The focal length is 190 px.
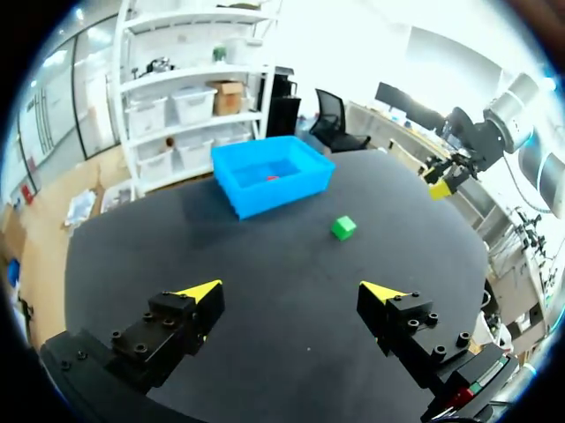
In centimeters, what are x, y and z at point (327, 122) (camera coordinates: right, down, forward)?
(35.4, -88.2, 158.9)

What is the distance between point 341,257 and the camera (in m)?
0.312

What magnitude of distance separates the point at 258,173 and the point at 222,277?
10.75 inches

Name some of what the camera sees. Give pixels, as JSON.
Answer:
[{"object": "box", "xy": [271, 179]}]

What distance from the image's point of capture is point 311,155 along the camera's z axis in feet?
1.422

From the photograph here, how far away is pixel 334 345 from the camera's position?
0.203 m

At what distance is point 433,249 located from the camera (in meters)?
0.369

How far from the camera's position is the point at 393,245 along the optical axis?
35.5 centimetres

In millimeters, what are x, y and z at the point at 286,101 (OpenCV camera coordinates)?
(-38, -1043, 1476)

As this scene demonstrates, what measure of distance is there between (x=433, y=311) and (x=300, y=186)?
1.239 feet

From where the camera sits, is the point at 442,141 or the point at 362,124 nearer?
the point at 442,141

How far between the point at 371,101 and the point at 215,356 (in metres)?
3.568

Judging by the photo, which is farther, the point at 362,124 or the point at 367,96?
the point at 362,124

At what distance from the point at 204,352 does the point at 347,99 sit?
9.678 feet

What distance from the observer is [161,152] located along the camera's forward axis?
1.094 metres

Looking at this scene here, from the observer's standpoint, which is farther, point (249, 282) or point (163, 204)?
point (163, 204)

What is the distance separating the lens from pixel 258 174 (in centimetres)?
43.9

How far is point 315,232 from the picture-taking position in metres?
0.345
